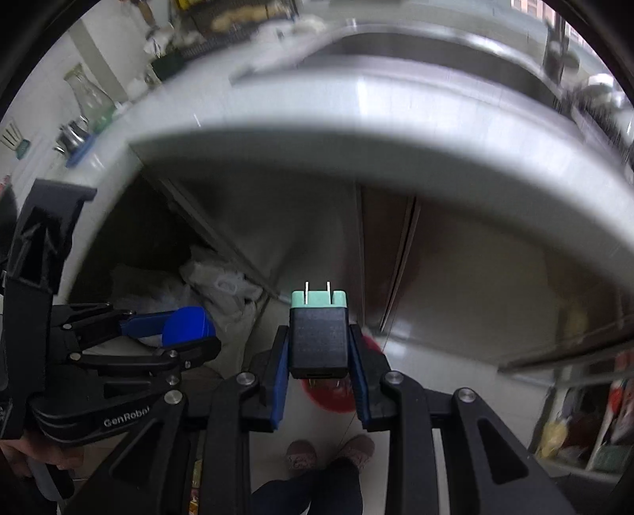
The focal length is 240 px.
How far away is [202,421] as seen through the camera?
6.0 centimetres

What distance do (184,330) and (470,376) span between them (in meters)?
0.89

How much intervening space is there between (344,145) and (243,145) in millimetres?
88

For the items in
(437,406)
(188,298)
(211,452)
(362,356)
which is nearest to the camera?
(211,452)

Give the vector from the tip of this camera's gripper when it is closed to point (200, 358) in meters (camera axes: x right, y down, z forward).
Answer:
(-0.080, 0.023, 0.011)

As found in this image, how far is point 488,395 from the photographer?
0.63m

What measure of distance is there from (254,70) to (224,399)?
1.003 feet

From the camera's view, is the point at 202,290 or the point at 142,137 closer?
the point at 142,137

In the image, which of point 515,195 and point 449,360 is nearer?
point 515,195

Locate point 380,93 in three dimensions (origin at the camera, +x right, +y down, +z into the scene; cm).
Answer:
(4.3, -12.0, 12.9)

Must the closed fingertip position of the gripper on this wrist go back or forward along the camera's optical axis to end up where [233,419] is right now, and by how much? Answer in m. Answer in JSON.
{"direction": "back", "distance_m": 0.072}

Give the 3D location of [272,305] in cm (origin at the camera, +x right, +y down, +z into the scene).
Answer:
(-17.6, 14.0, 92.1)

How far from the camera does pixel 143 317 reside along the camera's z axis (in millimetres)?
150

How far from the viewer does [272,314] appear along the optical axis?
0.91 m

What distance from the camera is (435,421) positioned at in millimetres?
63

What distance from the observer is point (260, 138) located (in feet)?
0.51

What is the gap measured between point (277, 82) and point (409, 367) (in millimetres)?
831

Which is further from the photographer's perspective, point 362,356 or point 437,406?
point 362,356

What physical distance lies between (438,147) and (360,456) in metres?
0.86

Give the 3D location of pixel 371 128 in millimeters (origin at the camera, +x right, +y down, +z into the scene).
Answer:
(29, -78, 116)

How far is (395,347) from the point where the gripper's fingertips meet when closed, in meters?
0.73

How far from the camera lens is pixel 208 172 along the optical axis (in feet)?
0.78

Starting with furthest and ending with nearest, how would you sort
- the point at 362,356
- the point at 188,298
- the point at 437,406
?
the point at 188,298 → the point at 362,356 → the point at 437,406

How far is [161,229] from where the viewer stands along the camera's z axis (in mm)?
536

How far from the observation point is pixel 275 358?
0.09 meters

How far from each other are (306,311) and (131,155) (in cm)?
34.2

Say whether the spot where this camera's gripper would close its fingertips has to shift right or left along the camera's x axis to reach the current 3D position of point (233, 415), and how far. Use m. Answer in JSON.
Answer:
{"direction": "left", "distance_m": 0.026}
